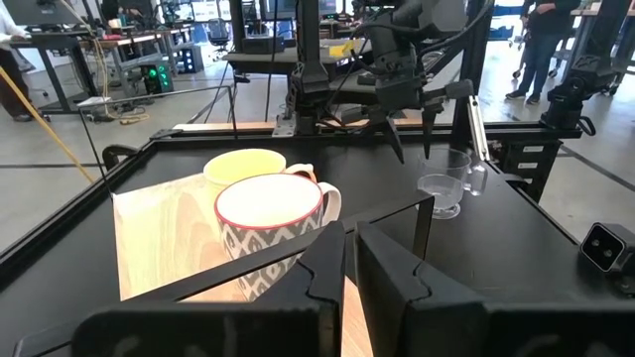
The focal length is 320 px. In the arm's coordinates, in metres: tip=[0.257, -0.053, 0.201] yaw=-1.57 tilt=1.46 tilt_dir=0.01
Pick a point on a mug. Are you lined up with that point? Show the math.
Mug: at (270, 208)
Where the gripper would land if it went straight down: below the image
Gap right in the image: about -0.049 m
Gap up in the image: about 0.116 m
Image right, in the arm's axes = (cos(yaw), sin(yaw)) = (cos(-1.57), sin(-1.57)) = (0.001, -1.000)
Image up, in the arm's axes = (-sin(yaw), cos(yaw)) = (1.000, 0.001)
Move = gap right * image right + gap up * image up = -0.049 * (0.001, -1.000) + 0.116 * (1.000, 0.001) = (0.116, 0.049) m
Goal = tip + move = (0.257, -0.053) + (0.116, 0.049) = (0.373, -0.004) m
Length of the move = sqrt(0.116^2 + 0.049^2) = 0.126 m
Lined up (within 0.02 m)? 0.126 >= 0.02, so no
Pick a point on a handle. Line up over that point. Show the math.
Handle: at (333, 207)
Where the gripper would land if it went straight down: below the image
Gap right in the image: about 0.000 m
Gap up in the image: about 0.160 m
Image right, in the arm's axes = (cos(yaw), sin(yaw)) = (cos(-1.57), sin(-1.57)) = (0.001, -1.000)
Image up, in the arm's axes = (-sin(yaw), cos(yaw)) = (1.000, 0.001)
Move = gap right * image right + gap up * image up = 0.000 * (0.001, -1.000) + 0.160 * (1.000, 0.001) = (0.160, 0.000) m
Goal = tip + move = (0.257, -0.053) + (0.160, 0.000) = (0.417, -0.053) m
Length of the move = sqrt(0.160^2 + 0.000^2) = 0.160 m
Lined up to begin with (within 0.02 m)? 0.160 >= 0.02, so no
